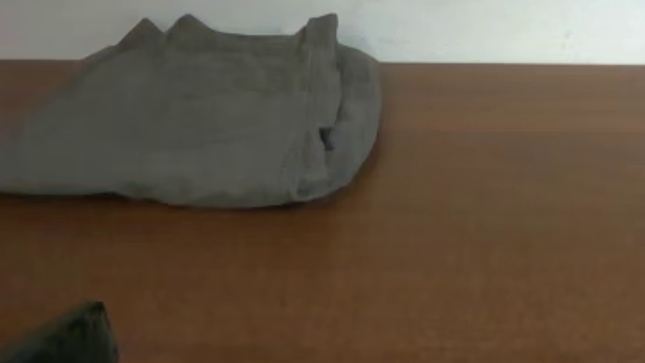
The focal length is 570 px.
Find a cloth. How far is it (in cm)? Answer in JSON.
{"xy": [207, 118], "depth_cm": 46.9}
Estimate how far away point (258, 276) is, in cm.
34.5
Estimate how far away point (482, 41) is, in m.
0.62
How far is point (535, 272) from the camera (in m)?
0.35
